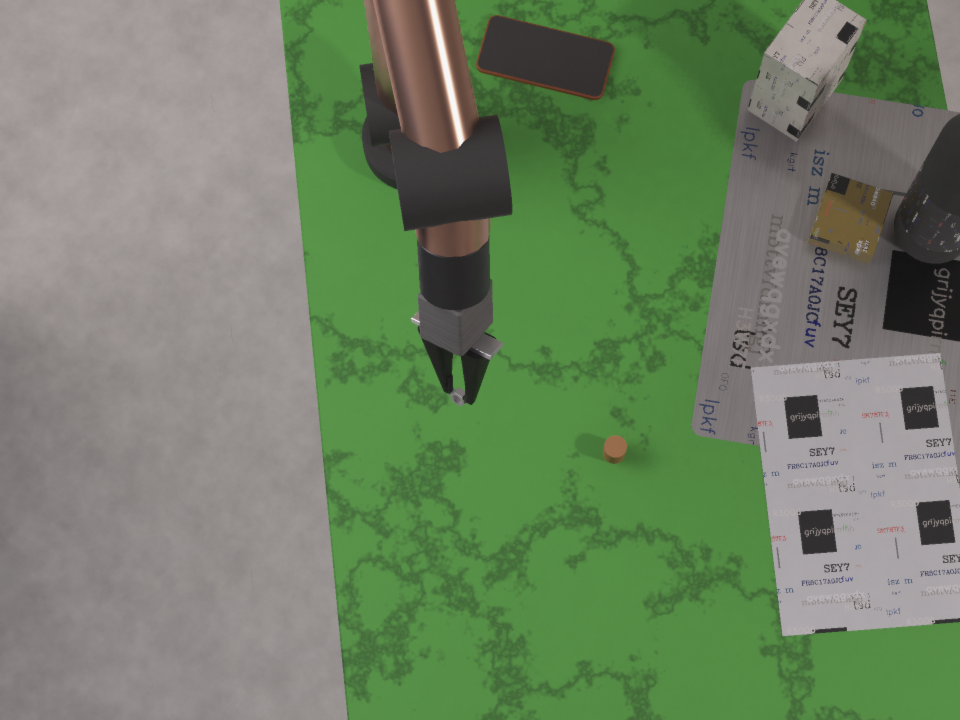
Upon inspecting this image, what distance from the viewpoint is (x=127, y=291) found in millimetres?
3134

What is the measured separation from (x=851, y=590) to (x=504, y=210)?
67.0 cm

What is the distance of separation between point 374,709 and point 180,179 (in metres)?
1.298

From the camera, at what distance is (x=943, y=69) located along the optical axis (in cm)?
322.3

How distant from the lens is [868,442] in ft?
7.203

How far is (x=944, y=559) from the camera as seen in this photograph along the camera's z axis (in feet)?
7.087

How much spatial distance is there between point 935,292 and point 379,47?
70.1 cm

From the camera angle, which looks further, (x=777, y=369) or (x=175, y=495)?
(x=175, y=495)

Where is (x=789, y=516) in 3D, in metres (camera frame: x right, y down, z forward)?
(0.334, 0.169, 2.174)

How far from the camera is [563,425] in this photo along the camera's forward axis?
2204 mm

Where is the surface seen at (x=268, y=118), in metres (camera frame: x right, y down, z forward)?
(-0.337, -0.385, 3.210)

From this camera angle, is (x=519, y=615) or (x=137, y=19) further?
(x=137, y=19)

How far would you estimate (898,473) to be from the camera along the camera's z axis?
7.171 ft

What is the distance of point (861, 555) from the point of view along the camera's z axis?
2.162 meters

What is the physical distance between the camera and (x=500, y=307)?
2.241 metres

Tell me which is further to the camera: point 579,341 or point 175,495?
point 175,495

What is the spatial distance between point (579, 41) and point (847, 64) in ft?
1.002
